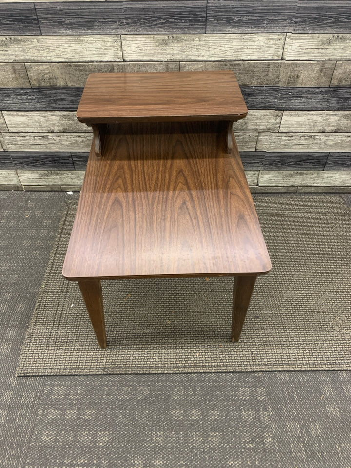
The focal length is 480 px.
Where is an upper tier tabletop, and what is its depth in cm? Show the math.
Position in the image: (161, 97)
Endpoints: (81, 100), (242, 95)
Span in pixels = sqrt((242 - 81)^2 + (100 - 95)^2) = 161 px
Actual span: about 43.8 cm
Depth = focal length * actual span / span in pixels = 480 * 43.8 / 161 = 130.6 cm
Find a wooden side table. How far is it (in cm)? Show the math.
Position in the image: (164, 188)
Endpoints: (160, 73), (234, 340)
Span in pixels = sqrt((234 - 160)^2 + (340 - 73)^2) = 277 px
Actual span: about 71.6 cm
Depth = focal length * actual span / span in pixels = 480 * 71.6 / 277 = 124.1 cm
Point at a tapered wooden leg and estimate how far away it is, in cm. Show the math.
Position in the image: (94, 307)
Endpoints: (88, 281), (104, 347)
Span in pixels = sqrt((104 - 88)^2 + (347 - 281)^2) = 68 px
Actual span: about 17.5 cm
Depth = focal length * actual span / span in pixels = 480 * 17.5 / 68 = 123.5 cm
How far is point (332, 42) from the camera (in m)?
1.479
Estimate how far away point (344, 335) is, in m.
1.397
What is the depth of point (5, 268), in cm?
158.9
